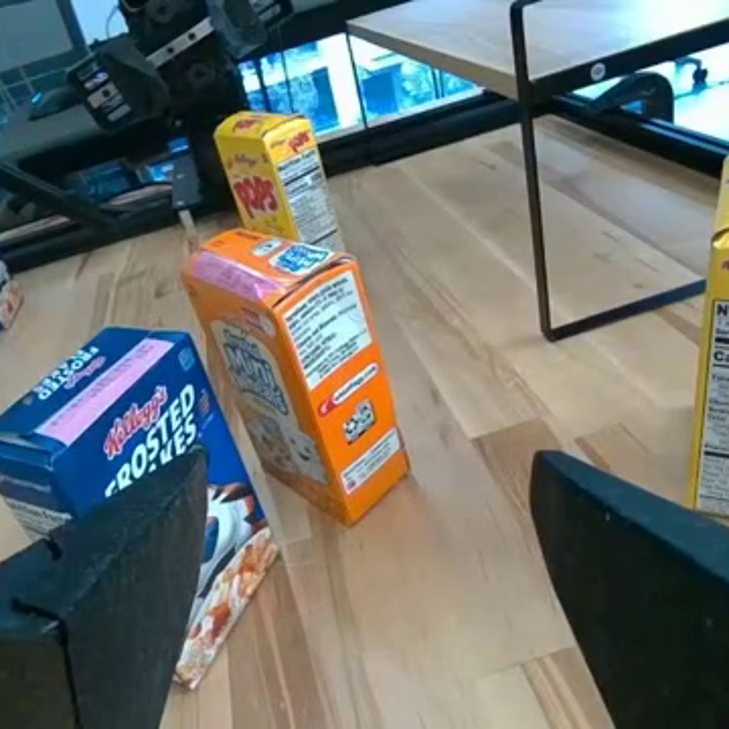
how much left or right till im lined up with the orange box seen at <276, 290>
[inches] Answer: 1.0 inches left or so.
What is the projected distance from the fingertips to the orange box seen at <276, 290> along the approach direction? [inches] Answer: The orange box seen at <276, 290>: 5.7 inches.
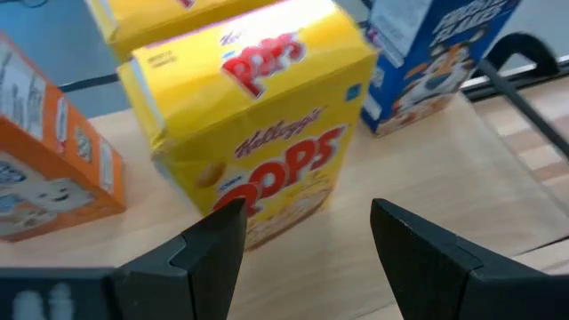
how much left or right till im lined up with the orange-red cereal box seen at <62, 188>
[inches] Answer: 5.1 inches left or so.
What is the projected distance from the fingertips to the orange-red cereal box seen at <62, 188> along the approach direction? [inches] Answer: The orange-red cereal box seen at <62, 188>: 1.6 inches.
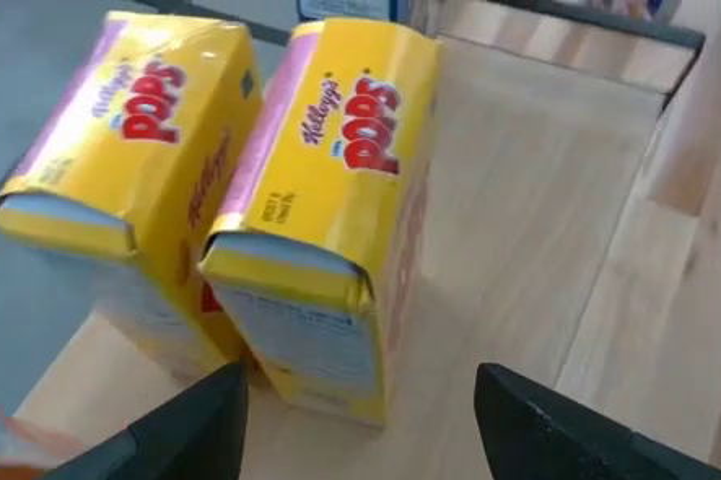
how much left or right till im lined up with the yellow cereal box seen at <308, 261>
[inches] Answer: 0.5 inches left or so.
